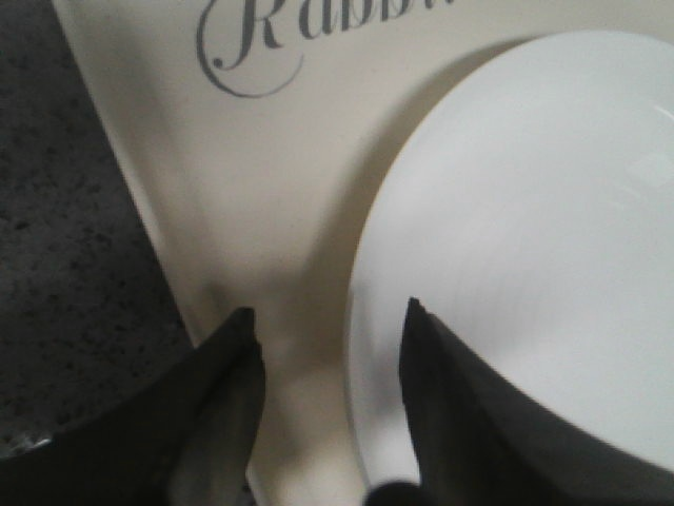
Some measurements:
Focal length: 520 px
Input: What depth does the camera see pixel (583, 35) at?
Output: ~6.0 in
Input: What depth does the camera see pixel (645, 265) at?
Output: ~7.0 in
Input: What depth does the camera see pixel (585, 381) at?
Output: ~6.6 in
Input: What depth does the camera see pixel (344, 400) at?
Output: ~5.7 in
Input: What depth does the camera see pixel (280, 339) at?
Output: ~5.5 in
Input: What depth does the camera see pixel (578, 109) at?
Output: ~6.6 in
